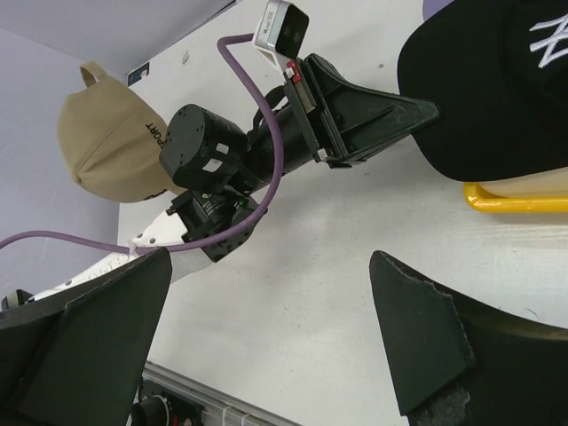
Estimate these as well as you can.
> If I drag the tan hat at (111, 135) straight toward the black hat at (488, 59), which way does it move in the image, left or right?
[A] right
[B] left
[A] right
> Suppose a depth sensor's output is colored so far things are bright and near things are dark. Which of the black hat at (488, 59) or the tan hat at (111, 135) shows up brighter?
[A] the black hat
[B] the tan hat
[B] the tan hat
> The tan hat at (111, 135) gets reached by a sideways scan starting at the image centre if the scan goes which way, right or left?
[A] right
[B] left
[B] left
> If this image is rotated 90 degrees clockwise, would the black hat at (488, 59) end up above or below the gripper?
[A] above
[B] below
[B] below
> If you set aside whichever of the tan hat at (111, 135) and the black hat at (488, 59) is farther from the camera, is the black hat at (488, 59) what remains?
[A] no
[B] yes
[B] yes
